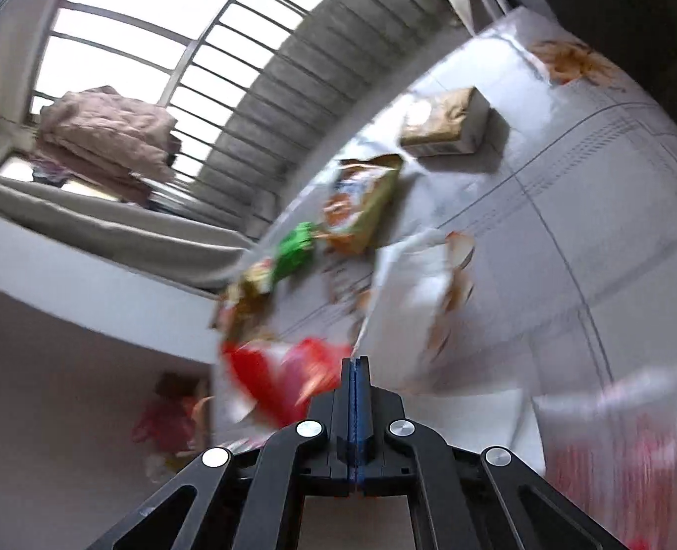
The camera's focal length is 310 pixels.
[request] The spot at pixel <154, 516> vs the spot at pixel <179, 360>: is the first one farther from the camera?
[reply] No
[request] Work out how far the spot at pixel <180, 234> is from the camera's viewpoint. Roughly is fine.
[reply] 48 inches
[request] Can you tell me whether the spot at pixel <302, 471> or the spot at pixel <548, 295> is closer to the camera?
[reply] The spot at pixel <302, 471>
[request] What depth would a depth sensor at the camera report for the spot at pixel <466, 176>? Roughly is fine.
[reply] 7 inches
